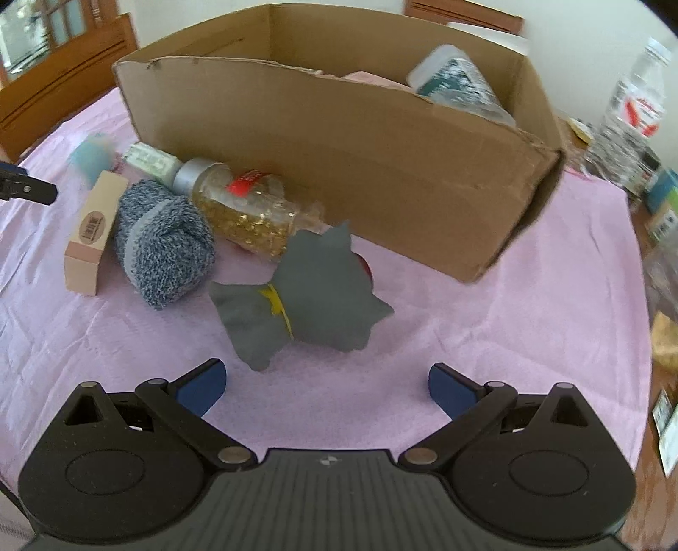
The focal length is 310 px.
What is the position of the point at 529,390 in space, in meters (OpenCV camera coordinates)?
(0.113, 0.059, 0.146)

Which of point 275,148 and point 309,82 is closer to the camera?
point 309,82

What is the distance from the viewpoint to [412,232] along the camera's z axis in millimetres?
169

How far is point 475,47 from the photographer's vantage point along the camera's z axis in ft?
0.699

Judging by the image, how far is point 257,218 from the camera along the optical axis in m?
0.159

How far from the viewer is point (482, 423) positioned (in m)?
0.065

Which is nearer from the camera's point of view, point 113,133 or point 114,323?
point 114,323

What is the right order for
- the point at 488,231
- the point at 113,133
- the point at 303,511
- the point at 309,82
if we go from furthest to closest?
the point at 113,133 → the point at 488,231 → the point at 309,82 → the point at 303,511

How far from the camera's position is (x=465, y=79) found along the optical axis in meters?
0.204

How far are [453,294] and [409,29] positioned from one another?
0.267 m

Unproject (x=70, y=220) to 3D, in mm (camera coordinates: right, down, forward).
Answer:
(-230, -59, 202)

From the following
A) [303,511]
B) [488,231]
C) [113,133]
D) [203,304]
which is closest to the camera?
[303,511]

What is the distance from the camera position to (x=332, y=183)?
16.4cm

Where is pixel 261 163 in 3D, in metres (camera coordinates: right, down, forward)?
(-0.042, -0.074, 0.174)

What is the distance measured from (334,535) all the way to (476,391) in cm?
7.3

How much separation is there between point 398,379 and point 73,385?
18.9 centimetres

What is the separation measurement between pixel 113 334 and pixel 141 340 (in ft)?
0.075

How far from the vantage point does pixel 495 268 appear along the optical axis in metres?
0.190

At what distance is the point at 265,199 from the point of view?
155mm

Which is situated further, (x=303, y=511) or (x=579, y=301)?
(x=579, y=301)

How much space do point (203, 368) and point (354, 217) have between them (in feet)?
0.386

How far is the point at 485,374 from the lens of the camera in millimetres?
152

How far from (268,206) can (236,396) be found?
0.320ft
